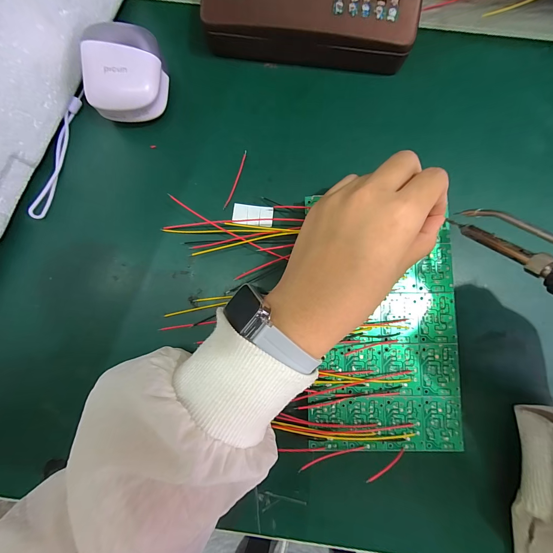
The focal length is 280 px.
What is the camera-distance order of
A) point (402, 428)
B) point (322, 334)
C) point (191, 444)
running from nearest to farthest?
point (191, 444) → point (322, 334) → point (402, 428)

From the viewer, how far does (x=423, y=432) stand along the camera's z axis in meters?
0.187

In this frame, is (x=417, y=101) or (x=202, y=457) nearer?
(x=202, y=457)

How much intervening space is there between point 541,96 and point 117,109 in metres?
0.326

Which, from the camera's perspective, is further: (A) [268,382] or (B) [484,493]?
(B) [484,493]

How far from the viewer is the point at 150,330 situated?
207mm

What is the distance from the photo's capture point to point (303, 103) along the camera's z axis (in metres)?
0.221

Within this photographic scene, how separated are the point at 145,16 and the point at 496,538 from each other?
475 mm

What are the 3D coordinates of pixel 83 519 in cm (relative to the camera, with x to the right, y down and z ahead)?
(-9.3, 11.7, 13.4)

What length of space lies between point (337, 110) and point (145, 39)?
0.148m

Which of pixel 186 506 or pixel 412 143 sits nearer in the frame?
pixel 186 506

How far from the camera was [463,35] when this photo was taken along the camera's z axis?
0.733 ft

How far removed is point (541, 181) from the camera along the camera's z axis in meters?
0.216

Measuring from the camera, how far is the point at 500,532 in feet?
0.637

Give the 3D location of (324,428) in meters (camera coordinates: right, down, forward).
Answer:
(0.032, 0.102, 0.188)

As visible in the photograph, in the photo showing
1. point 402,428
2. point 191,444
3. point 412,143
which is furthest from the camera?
point 412,143

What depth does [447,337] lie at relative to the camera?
192 mm

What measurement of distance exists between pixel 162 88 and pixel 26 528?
0.918 feet

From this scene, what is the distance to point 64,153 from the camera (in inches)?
8.56

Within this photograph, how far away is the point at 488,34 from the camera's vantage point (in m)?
0.223

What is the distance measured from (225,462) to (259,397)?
34 mm

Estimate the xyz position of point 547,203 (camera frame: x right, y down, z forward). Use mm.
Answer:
(211, -57, 217)

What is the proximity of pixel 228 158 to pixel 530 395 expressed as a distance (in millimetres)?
282
